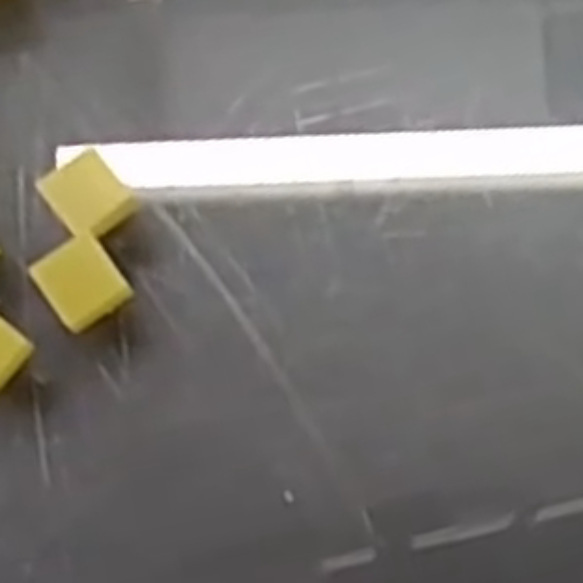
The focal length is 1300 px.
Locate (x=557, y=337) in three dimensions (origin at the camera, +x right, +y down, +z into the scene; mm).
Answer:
(37, 6, 179)

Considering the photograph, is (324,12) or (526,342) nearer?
(526,342)

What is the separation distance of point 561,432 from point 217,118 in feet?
2.842

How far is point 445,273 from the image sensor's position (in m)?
0.182

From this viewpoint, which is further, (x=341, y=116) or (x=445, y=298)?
(x=341, y=116)

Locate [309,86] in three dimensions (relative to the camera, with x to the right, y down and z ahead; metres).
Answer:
(0.014, -0.162, 1.027)

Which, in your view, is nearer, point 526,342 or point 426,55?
point 526,342

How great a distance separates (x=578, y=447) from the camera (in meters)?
0.176

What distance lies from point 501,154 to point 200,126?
32.4cm

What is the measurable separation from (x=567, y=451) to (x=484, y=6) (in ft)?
2.840

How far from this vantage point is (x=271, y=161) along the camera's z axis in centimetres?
76.3

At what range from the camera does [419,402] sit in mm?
181

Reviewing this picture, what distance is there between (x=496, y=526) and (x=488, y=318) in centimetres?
2.9

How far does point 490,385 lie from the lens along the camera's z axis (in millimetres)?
180

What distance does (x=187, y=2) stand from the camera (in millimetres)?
994

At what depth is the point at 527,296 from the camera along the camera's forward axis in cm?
18.0

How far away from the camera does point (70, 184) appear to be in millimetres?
185

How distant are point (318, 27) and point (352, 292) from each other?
0.857 m

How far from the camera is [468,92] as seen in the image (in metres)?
1.027

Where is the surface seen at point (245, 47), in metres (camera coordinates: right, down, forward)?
(-0.035, -0.190, 1.013)
